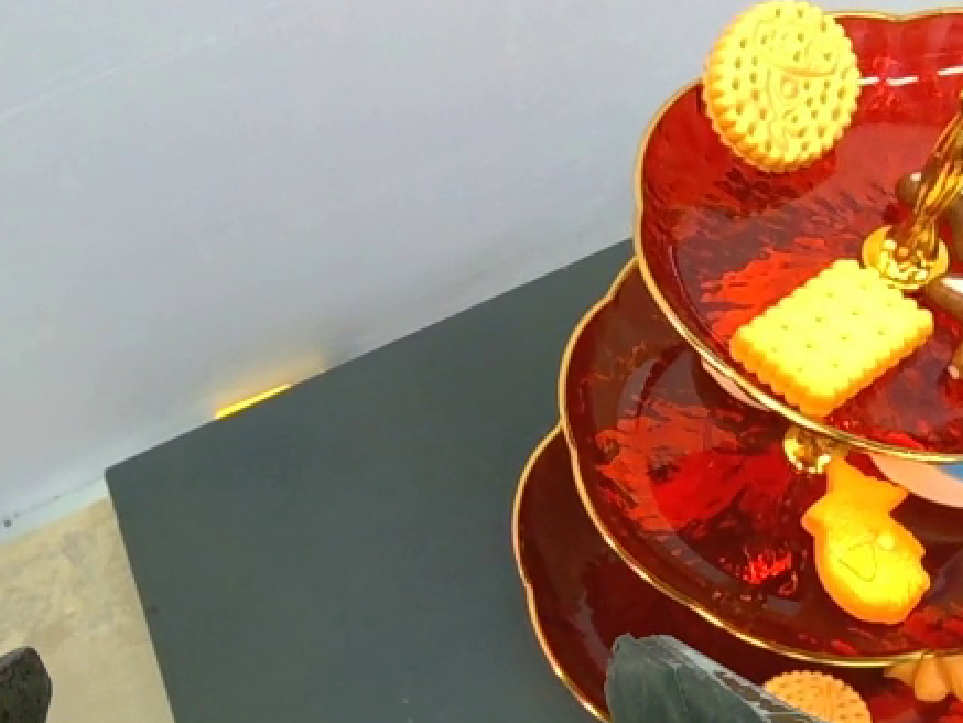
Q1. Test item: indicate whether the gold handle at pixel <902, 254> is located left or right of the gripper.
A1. Right.

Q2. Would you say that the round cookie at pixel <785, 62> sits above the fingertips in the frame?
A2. Yes.

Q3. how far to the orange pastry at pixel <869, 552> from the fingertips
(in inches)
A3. About 9.8 in from the orange pastry at pixel <869, 552>.

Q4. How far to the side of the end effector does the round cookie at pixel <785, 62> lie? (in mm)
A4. Estimate: 124 mm right.

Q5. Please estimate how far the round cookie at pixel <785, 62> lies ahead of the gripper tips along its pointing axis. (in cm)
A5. It's 20.0 cm.

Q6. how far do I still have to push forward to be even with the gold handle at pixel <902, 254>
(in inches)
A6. Approximately 5.7 in.

